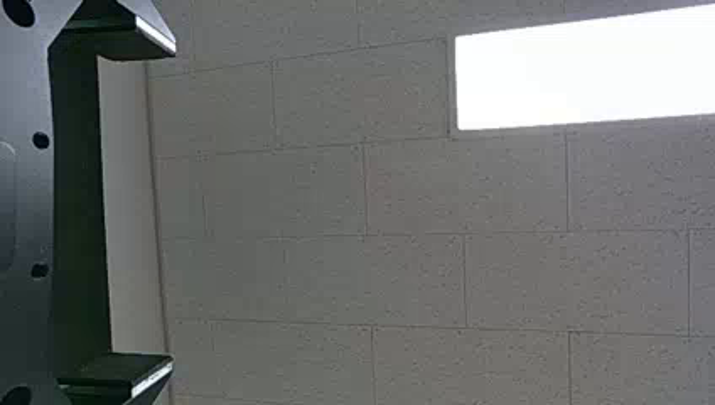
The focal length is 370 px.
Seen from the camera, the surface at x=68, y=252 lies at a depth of 97.6 cm.
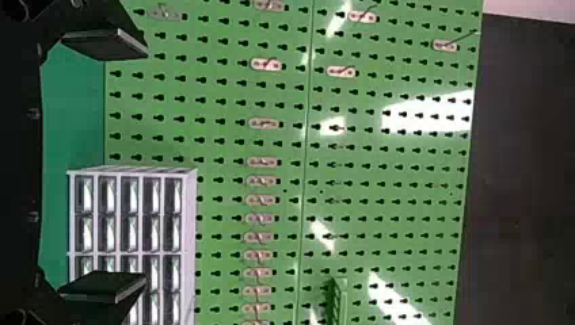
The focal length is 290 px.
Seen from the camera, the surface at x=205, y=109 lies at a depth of 73.2 cm.
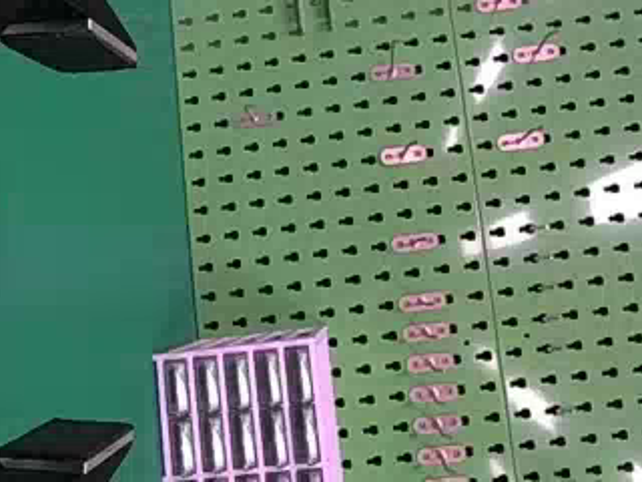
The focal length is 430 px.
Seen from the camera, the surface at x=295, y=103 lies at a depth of 76.5 cm.
